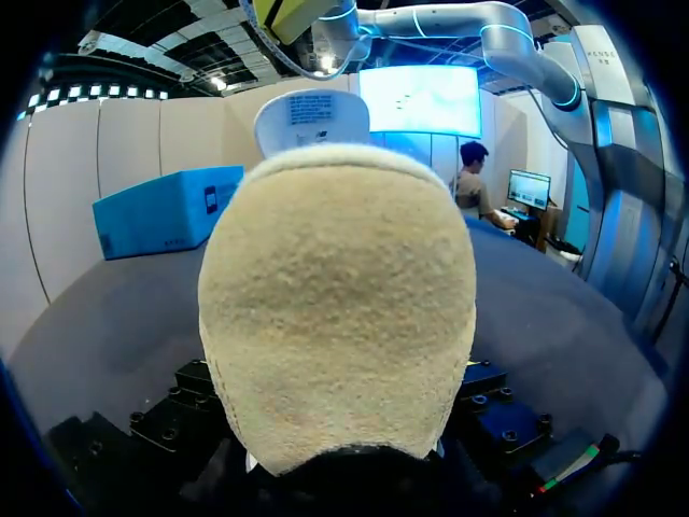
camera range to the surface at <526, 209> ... 1.84 m.
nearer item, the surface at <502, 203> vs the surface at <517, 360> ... The surface at <517, 360>.
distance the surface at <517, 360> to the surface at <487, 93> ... 2.85 m.
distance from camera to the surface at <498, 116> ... 1.69 m.
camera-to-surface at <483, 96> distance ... 1.61 m.
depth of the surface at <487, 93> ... 1.59 m.
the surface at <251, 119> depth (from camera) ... 2.04 m.
